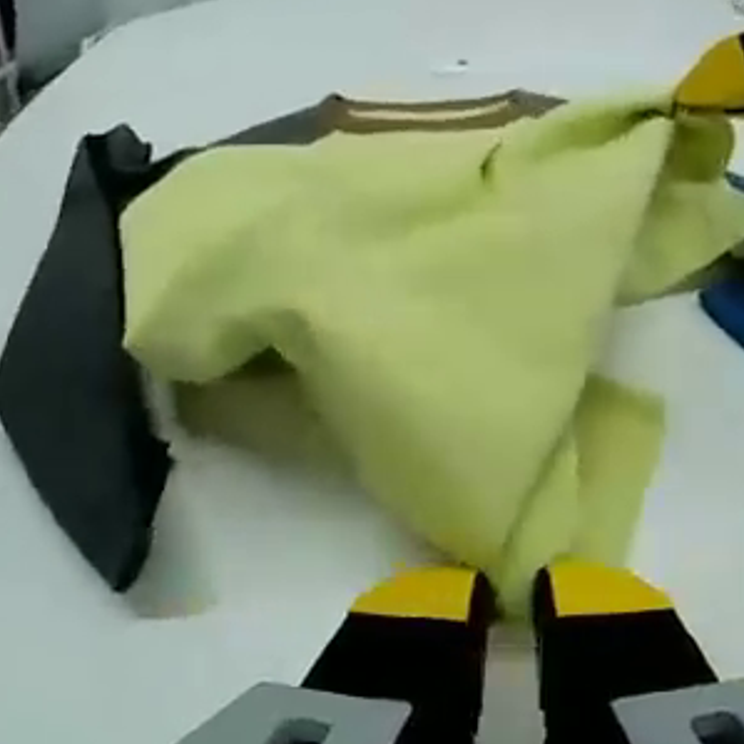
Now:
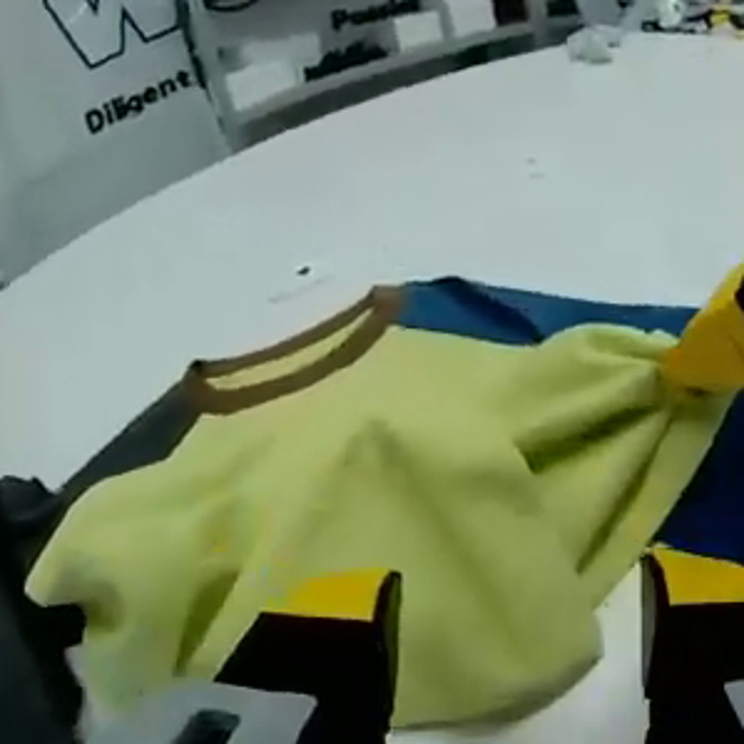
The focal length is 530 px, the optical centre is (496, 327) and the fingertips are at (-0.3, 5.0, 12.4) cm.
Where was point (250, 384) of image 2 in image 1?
[387, 118]
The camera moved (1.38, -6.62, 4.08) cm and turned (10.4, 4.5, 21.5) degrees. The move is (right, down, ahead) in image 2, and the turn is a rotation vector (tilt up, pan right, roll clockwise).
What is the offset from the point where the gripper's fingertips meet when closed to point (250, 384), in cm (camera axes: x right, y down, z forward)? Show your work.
Same point in image 1: (387, 118)
Lens distortion: too large to triangulate
Estimated depth ~ 27.0 cm
Right of the camera ~ -13.7 cm
Down from the camera ~ 3.2 cm
Offset = (right, down, depth) - fingertips = (-13.7, 3.2, 27.0) - (-0.3, 5.0, 12.4) = (-13.4, -1.8, 14.6) cm
Between the fingers? no
